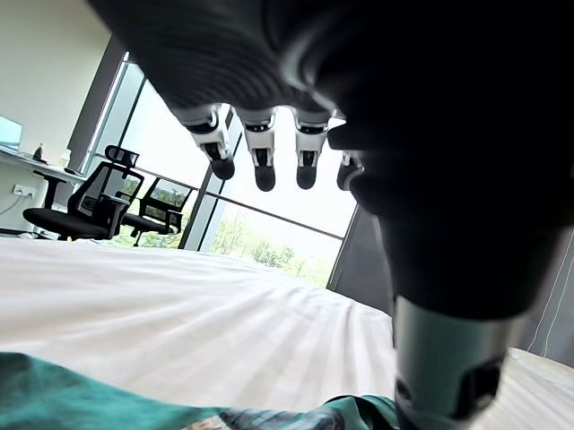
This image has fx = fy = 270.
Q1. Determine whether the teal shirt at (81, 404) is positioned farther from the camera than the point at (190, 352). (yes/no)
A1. No.

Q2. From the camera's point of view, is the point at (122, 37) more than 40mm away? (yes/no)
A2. Yes.

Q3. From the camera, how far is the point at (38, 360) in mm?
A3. 183

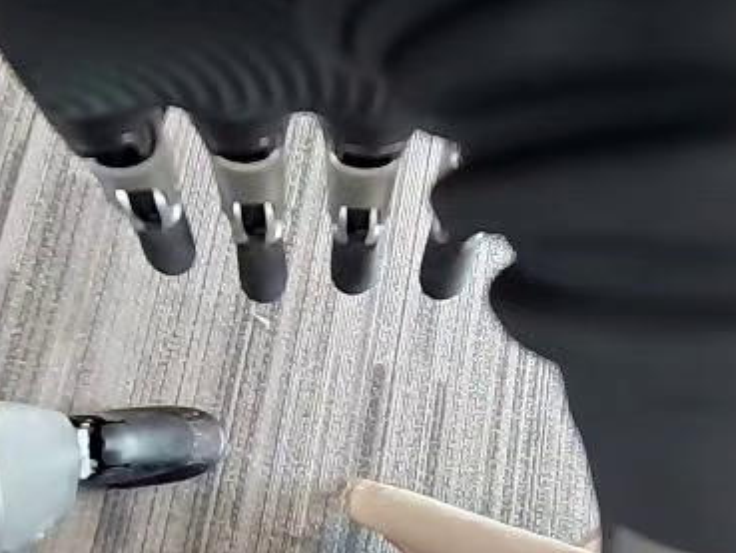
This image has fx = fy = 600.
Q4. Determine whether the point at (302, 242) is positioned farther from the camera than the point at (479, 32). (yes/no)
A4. Yes.

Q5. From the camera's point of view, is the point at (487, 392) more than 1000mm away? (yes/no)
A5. No.

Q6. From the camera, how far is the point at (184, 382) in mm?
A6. 521

